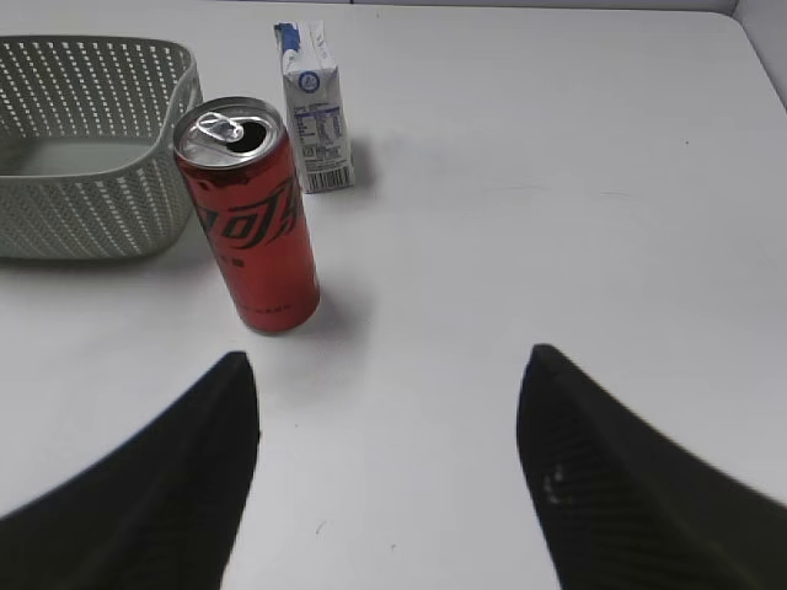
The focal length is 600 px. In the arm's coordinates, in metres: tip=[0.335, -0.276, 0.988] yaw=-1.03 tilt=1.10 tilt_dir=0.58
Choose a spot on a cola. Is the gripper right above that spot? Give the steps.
Cola: pixel (251, 228)
Spot straight below the gripper: below the image
Offset right in the image ≈ -0.076 m
Offset up in the image ≈ 0.155 m
Image right, in the arm's axes = (cos(yaw), sin(yaw)) = (cos(-1.03), sin(-1.03)) = (0.515, -0.857)
Image up, in the arm's axes = (-sin(yaw), cos(yaw)) = (0.857, 0.515)
Move = offset right × image right + offset up × image up = -0.076 × (0.515, -0.857) + 0.155 × (0.857, 0.515) = (0.094, 0.145) m
Goal = tip + move = (0.335, -0.276) + (0.094, 0.145) = (0.429, -0.131) m
Distance to move = √(0.094² + 0.145²) = 0.173 m
Lined up (within 0.02 m)? 0.173 ≥ 0.02, so no
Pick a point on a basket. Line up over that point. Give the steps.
Basket: pixel (98, 197)
Spot straight below the gripper: below the image
Offset right in the image ≈ -0.177 m
Offset up in the image ≈ 0.207 m
Image right, in the arm's axes = (cos(yaw), sin(yaw)) = (cos(-1.03), sin(-1.03)) = (0.515, -0.857)
Image up, in the arm's axes = (-sin(yaw), cos(yaw)) = (0.857, 0.515)
Move = offset right × image right + offset up × image up = -0.177 × (0.515, -0.857) + 0.207 × (0.857, 0.515) = (0.086, 0.258) m
Goal = tip + move = (0.335, -0.276) + (0.086, 0.258) = (0.421, -0.018) m
Distance to move = √(0.086² + 0.258²) = 0.272 m
Lined up before moving (within 0.02 m)? 0.272 ≥ 0.02, so no
